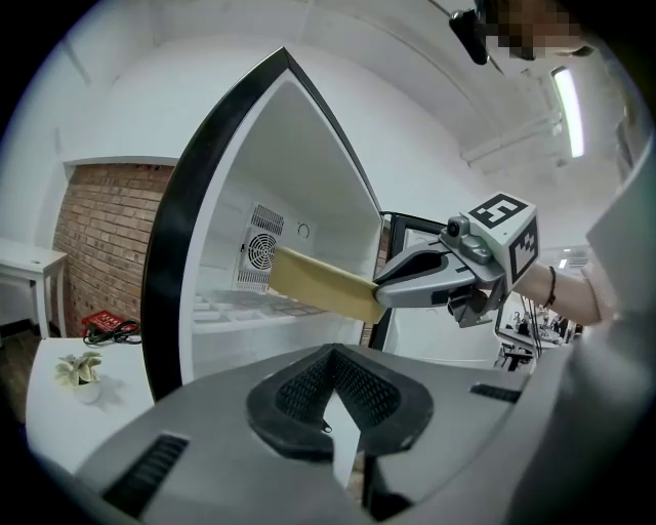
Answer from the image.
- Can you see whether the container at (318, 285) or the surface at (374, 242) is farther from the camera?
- The surface at (374, 242) is more distant.
